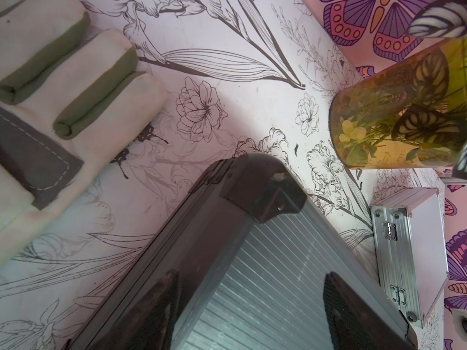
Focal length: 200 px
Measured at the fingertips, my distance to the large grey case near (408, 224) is 38 centimetres.
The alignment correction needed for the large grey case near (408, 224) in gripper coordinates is 28 centimetres right and 15 centimetres down.
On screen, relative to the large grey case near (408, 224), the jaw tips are lower.
